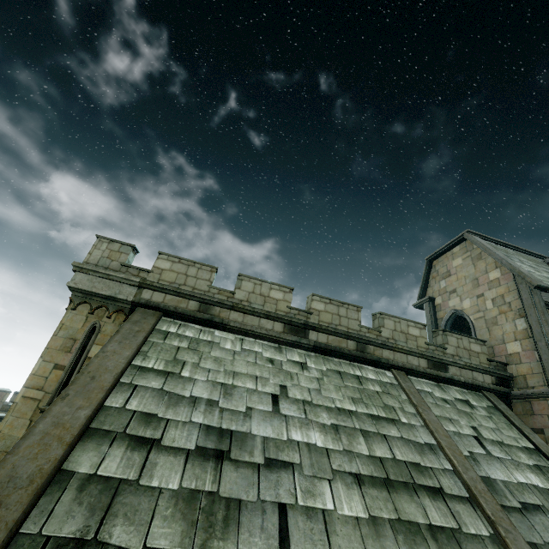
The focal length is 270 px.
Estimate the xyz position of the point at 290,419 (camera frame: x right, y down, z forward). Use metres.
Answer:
(0.40, 3.65, 6.93)

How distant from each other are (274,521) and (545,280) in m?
15.0

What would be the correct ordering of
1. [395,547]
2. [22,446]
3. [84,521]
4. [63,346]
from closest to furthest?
[84,521] → [22,446] → [395,547] → [63,346]

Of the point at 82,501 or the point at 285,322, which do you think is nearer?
the point at 82,501

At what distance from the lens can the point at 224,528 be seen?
4.47 metres

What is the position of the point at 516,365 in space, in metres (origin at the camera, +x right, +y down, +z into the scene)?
(10.15, 3.82, 11.49)

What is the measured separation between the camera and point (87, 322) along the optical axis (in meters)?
8.60

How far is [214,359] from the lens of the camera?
8.06 m

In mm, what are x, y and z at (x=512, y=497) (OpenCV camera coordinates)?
(5904, 5543, 6809)

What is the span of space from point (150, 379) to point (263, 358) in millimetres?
3435

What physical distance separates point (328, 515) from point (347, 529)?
38 cm

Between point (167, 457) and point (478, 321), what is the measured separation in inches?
589

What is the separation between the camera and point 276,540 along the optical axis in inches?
179

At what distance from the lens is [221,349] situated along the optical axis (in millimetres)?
8594

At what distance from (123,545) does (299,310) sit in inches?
300

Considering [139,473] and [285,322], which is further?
[285,322]

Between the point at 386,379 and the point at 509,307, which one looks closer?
the point at 386,379

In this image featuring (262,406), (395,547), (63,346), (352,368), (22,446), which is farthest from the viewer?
(352,368)

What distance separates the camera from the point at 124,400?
6008 mm

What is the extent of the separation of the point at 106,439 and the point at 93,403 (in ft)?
2.72

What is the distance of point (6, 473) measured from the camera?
163 inches

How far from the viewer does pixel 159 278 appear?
31.4 feet

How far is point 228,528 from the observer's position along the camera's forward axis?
4484 millimetres
